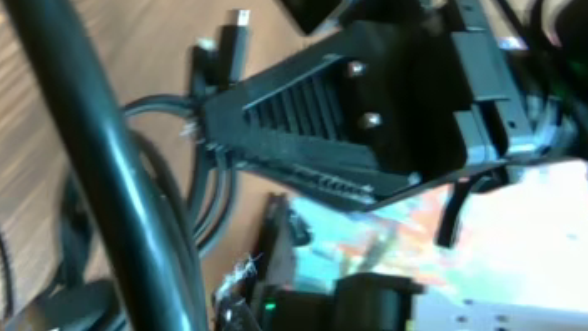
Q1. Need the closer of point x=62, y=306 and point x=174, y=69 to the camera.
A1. Point x=62, y=306 is nearer the lens.

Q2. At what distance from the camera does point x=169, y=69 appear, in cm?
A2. Approximately 44.8 cm.

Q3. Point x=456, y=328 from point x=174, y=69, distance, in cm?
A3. About 31.8 cm apart.

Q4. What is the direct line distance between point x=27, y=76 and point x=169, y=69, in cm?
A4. Around 16.1 cm.

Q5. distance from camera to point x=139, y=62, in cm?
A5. Depth: 40.7 cm.

